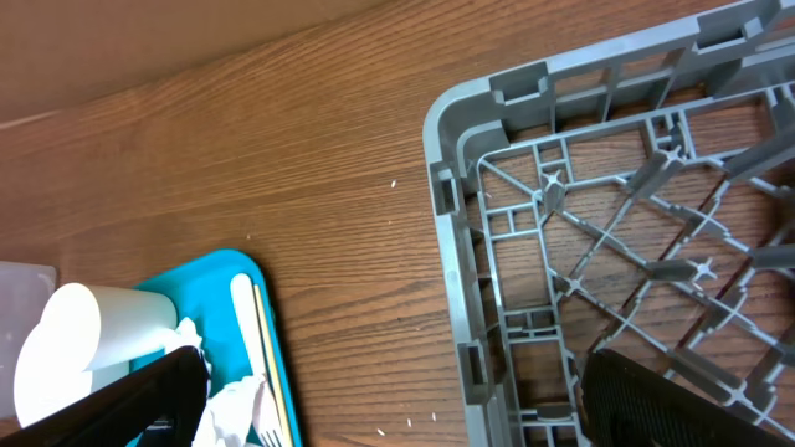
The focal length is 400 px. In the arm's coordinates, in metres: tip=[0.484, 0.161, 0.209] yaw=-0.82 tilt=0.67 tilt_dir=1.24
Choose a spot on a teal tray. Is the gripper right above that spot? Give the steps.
Teal tray: at (194, 284)
Where the gripper would land: (475, 323)
Gap right in the picture ~ -0.292 m
Gap up in the picture ~ 0.015 m
Picture right, in the arm's axes = (cos(yaw), sin(yaw)) = (cos(-0.82), sin(-0.82)) = (0.682, -0.731)
Picture up, in the arm's axes = (-sin(yaw), cos(yaw)) = (0.731, 0.682)
Move = gap right * picture right + gap up * picture up = -0.292 * (0.682, -0.731) + 0.015 * (0.731, 0.682) = (-0.188, 0.224) m
Goal = tip + move = (0.484, 0.161) + (-0.188, 0.224) = (0.296, 0.385) m
Distance to move = sqrt((-0.188)**2 + 0.224**2) = 0.292 m
Lined up (within 0.02 m)? 0.292 >= 0.02, so no
